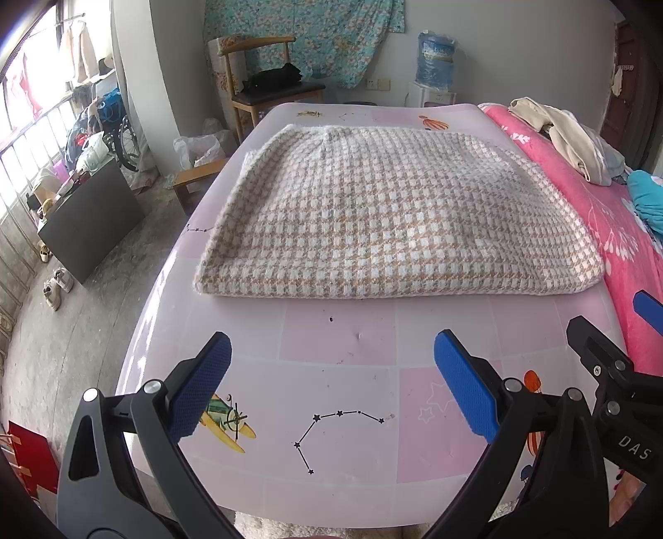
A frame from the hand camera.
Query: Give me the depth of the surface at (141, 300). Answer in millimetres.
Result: About 790 mm.
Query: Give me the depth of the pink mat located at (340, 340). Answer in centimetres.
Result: Roughly 20.7 cm from the viewpoint.
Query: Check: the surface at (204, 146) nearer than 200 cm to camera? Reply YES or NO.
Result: YES
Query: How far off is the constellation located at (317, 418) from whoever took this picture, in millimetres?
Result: It's roughly 168 mm from the lens.
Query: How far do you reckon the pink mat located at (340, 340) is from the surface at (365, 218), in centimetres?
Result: Best guess: 11.7 cm.
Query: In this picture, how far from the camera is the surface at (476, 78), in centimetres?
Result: The camera is 129.7 cm from the surface at (476, 78).
